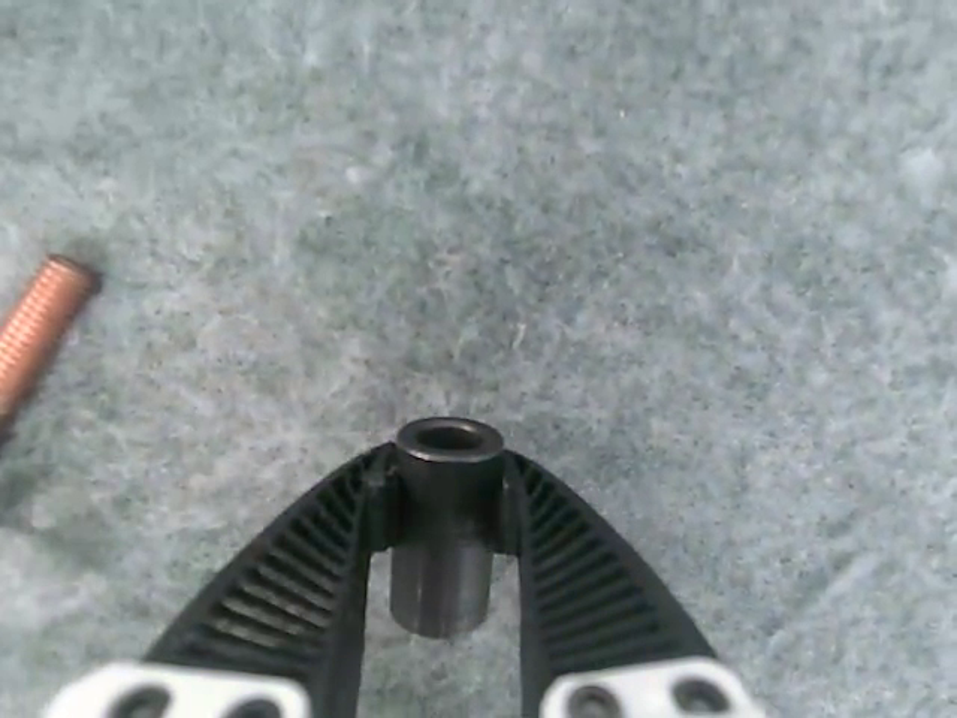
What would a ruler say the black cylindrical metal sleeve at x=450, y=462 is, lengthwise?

3.9 cm.

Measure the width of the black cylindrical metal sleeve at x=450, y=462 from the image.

1.7 cm.

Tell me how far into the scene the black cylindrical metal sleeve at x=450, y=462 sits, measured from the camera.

11.1 cm.

